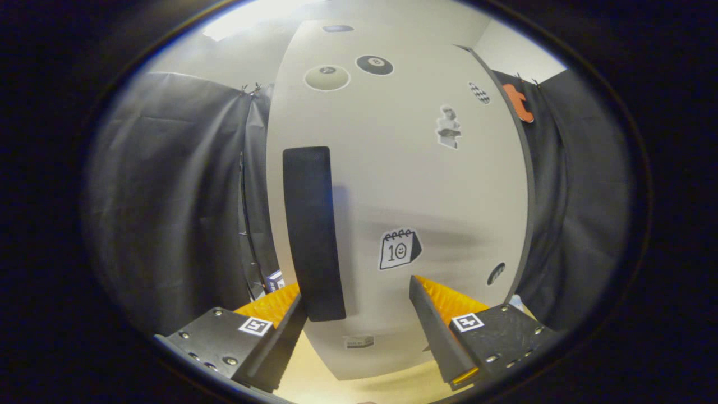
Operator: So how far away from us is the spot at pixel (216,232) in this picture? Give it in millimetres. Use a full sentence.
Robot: The photo places the spot at pixel (216,232) at a depth of 651 mm.
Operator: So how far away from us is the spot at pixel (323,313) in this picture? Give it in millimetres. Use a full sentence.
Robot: The photo places the spot at pixel (323,313) at a depth of 110 mm.
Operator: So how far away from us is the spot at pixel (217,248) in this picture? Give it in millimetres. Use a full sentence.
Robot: The photo places the spot at pixel (217,248) at a depth of 647 mm.
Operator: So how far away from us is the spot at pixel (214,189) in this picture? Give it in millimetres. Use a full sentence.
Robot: The photo places the spot at pixel (214,189) at a depth of 646 mm.
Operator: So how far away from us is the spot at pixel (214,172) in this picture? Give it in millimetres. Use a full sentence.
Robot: The photo places the spot at pixel (214,172) at a depth of 635 mm.
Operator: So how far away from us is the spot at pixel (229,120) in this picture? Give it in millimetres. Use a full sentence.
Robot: The photo places the spot at pixel (229,120) at a depth of 654 mm.
